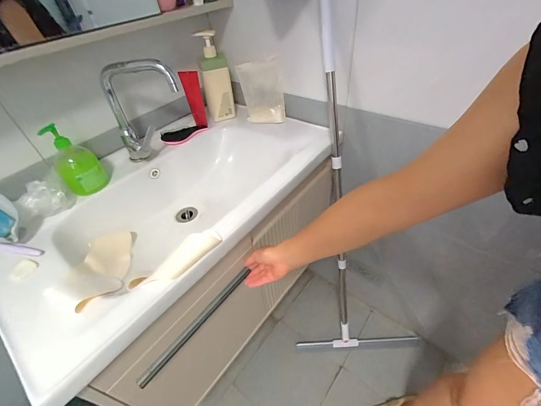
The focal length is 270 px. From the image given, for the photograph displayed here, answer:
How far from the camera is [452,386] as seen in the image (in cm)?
63.0

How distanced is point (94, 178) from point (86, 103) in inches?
7.28

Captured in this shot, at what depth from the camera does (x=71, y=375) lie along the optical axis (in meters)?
0.36

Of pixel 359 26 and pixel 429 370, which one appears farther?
pixel 429 370

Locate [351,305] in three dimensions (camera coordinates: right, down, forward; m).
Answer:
(0.347, 0.437, 1.163)

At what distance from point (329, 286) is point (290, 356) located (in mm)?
308

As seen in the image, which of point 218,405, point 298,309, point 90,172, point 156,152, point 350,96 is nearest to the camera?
point 90,172

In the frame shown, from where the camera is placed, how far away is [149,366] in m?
0.49

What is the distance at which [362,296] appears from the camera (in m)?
1.12

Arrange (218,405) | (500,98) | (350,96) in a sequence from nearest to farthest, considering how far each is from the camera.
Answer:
(500,98) < (350,96) < (218,405)

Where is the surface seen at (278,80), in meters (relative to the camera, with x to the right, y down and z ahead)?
(0.023, -0.348, 0.773)

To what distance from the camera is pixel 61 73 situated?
1.813 feet

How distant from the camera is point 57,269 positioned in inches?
18.82

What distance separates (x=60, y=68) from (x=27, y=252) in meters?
0.36

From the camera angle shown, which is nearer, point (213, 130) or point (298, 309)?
point (213, 130)

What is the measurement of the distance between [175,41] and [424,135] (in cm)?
63.4

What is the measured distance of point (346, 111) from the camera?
0.69m

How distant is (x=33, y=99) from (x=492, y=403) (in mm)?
1093

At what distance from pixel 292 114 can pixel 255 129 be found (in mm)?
122

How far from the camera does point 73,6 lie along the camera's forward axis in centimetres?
149.4

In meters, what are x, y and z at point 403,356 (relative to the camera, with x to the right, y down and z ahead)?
(0.489, 0.564, 0.998)

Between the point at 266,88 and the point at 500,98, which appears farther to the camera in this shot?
the point at 266,88

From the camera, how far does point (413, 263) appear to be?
35.31 inches
